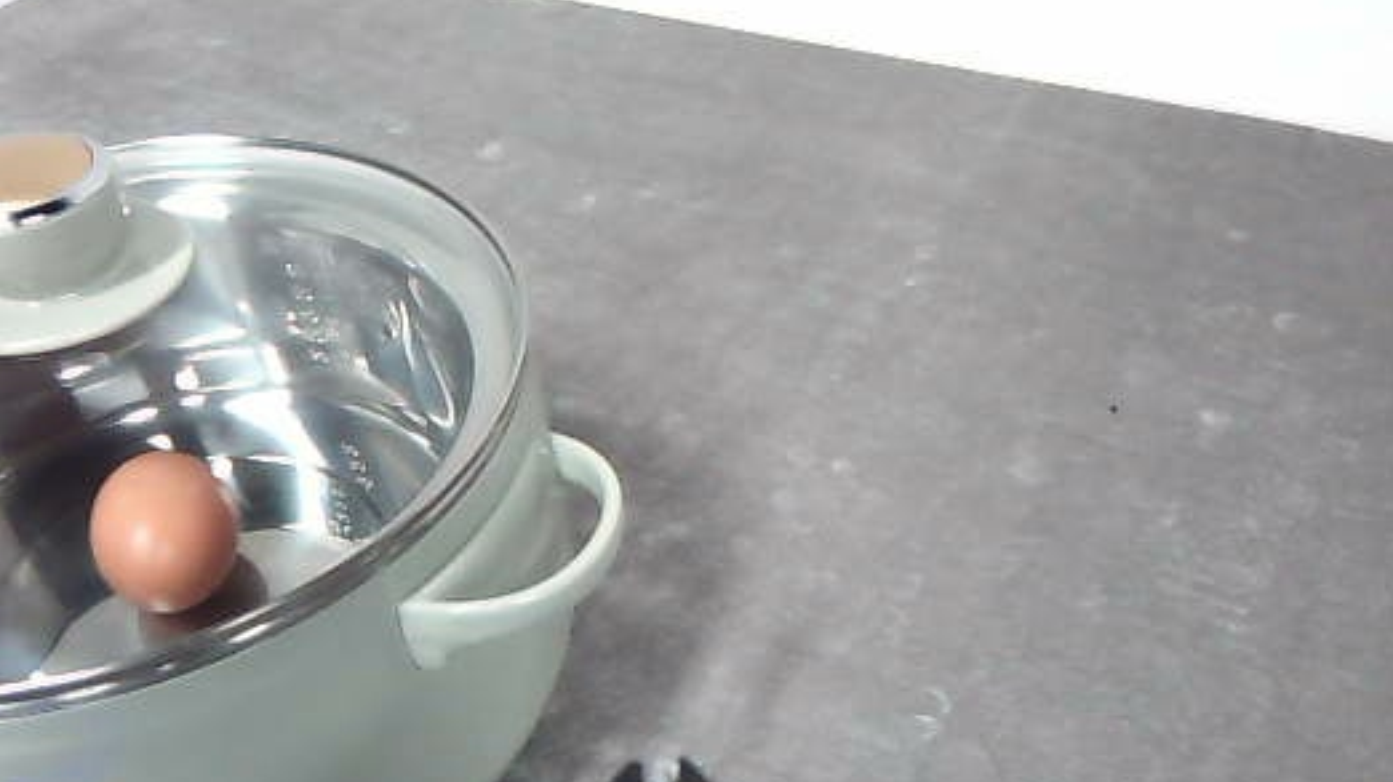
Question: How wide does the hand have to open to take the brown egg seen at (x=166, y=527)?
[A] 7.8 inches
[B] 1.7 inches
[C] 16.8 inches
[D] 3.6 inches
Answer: [B] 1.7 inches

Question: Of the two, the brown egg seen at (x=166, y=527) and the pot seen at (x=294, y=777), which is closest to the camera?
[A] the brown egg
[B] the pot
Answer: [B] the pot

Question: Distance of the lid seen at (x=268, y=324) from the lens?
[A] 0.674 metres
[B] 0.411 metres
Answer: [B] 0.411 metres

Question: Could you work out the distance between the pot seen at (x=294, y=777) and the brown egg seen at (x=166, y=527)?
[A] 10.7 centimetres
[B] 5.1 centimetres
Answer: [A] 10.7 centimetres

